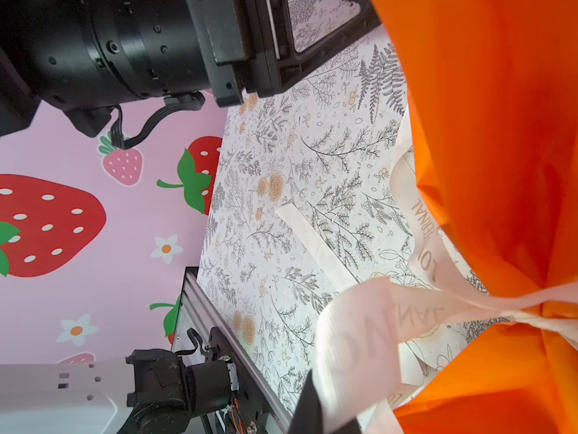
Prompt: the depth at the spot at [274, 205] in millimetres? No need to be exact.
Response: About 425mm.

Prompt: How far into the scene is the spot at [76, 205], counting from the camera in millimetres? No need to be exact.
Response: About 587mm.

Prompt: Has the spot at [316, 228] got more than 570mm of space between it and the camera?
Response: No.

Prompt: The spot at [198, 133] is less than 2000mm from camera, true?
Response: Yes.

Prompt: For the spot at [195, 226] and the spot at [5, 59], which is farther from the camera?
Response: The spot at [195, 226].

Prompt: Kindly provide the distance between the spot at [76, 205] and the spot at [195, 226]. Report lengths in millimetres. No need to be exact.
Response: About 213mm.

